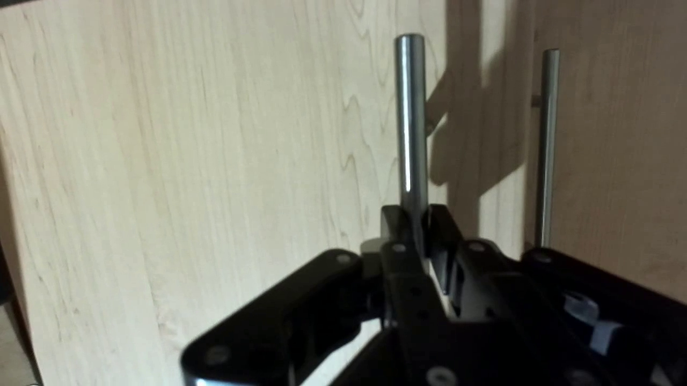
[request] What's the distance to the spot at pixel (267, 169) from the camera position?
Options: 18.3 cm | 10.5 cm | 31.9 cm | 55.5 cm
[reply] 31.9 cm
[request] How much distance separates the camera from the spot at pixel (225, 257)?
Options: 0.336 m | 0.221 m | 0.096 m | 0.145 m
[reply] 0.336 m
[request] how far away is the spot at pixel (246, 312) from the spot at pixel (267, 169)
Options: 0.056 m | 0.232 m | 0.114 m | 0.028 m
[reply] 0.232 m
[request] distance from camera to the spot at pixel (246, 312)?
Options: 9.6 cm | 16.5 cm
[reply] 9.6 cm
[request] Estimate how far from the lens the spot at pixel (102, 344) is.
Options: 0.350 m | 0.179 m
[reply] 0.350 m
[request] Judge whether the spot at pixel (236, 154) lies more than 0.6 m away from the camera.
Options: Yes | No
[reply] No
